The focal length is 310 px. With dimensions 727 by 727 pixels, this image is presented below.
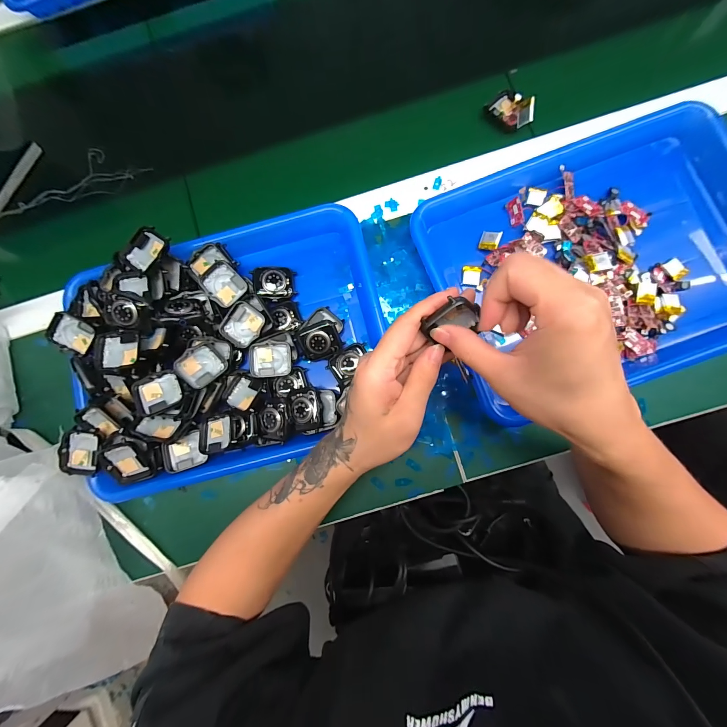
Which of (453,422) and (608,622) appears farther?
(453,422)

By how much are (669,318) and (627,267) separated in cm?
7.1

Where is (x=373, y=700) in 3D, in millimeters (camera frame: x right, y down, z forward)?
(7, 253, 230)

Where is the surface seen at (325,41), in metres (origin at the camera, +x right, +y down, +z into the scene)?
(-0.061, -0.515, 0.491)

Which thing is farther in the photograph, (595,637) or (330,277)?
(330,277)

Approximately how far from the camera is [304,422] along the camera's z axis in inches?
12.04

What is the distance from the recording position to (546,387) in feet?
0.582

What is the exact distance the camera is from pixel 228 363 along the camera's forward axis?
0.325 meters

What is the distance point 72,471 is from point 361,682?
0.330 meters

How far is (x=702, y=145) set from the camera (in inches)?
12.73

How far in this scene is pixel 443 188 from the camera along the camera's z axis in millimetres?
352

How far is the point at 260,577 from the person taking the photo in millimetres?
259

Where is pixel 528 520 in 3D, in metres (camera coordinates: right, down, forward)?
(0.218, 0.208, 0.405)

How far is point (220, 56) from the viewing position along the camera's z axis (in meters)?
0.470

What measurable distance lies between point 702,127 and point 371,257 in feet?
1.196

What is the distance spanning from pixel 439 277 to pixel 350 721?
1.212ft

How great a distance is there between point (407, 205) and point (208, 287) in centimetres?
23.7

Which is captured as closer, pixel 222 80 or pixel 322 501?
pixel 322 501

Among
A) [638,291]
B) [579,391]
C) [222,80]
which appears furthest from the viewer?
[222,80]

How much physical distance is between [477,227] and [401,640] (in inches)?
16.34

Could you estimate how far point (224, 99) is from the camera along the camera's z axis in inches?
19.76

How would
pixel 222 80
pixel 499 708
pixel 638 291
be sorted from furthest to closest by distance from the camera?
pixel 222 80 → pixel 638 291 → pixel 499 708

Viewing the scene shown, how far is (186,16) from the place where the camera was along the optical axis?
42.9 centimetres
